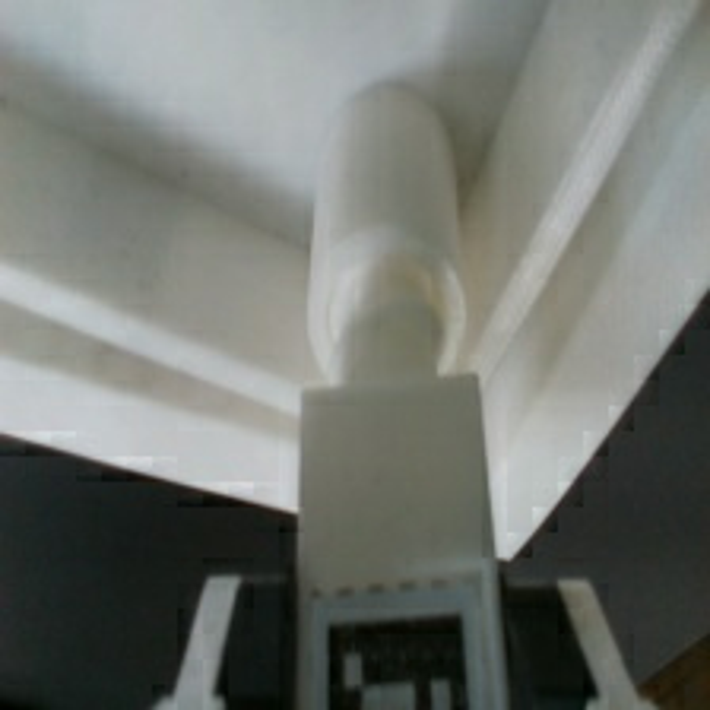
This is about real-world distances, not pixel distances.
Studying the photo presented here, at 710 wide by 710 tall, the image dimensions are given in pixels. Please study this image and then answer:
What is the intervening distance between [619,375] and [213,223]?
97mm

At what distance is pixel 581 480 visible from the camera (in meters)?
0.18

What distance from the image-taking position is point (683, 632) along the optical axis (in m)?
0.24

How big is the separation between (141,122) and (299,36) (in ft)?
0.13

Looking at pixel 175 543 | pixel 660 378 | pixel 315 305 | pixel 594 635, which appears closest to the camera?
pixel 594 635

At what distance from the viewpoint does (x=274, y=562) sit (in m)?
0.22

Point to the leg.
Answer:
(394, 350)

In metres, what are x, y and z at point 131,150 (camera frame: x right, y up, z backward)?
(-0.054, 0.026, -0.119)

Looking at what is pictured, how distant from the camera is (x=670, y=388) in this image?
160 mm

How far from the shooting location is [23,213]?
0.11 metres

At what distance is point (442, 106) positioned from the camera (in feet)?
0.37

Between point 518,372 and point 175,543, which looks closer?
point 518,372

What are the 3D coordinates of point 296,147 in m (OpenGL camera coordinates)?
(-0.015, 0.027, -0.118)

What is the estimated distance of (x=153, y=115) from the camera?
0.12 metres

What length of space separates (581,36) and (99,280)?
0.10 metres

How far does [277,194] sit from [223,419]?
3.4cm

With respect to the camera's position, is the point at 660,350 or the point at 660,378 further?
the point at 660,378

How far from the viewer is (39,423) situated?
4.93 inches
